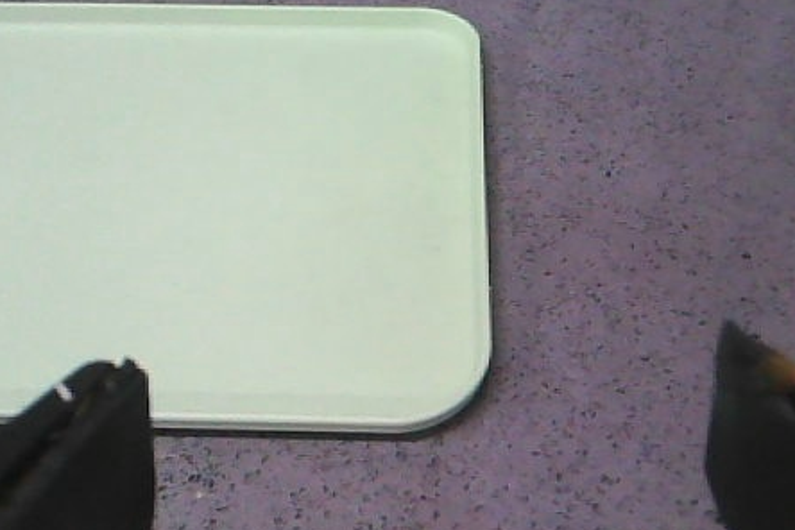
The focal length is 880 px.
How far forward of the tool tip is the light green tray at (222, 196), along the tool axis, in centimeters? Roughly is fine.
Something like 26 centimeters.

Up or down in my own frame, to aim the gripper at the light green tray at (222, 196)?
You'd move down.

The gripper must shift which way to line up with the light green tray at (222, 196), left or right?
I'm going with left.

